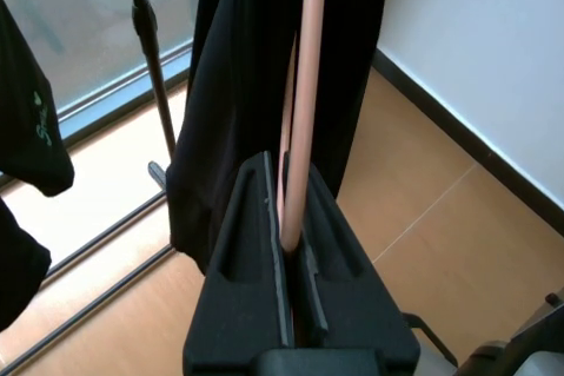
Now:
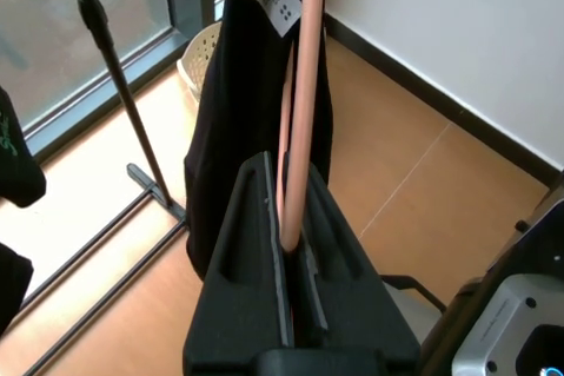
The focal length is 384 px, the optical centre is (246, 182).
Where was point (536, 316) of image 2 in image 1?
out of view
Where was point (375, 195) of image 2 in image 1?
[390, 225]
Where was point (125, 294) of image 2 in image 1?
[130, 289]
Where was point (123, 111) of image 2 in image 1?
[153, 107]
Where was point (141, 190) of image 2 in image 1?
[159, 189]
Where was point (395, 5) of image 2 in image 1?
[436, 39]
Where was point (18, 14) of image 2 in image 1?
[66, 3]
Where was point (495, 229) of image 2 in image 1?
[508, 277]
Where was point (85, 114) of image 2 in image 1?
[115, 107]
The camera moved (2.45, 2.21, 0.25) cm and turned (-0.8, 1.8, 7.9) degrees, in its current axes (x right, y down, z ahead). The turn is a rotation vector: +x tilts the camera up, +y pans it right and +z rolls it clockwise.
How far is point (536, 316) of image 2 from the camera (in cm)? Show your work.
Same point in image 1: out of view, so can't triangulate
Estimated depth: about 29.3 cm
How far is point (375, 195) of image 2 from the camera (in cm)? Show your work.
Same point in image 1: (390, 225)
Lens distortion: small
Corrected for the turn = (390, 225) rotated by (0.8, -1.8, -7.9) degrees = (380, 200)
Parallax in x = 380 - 375 = 5 px, too small to triangulate
Estimated depth: about 133.3 cm
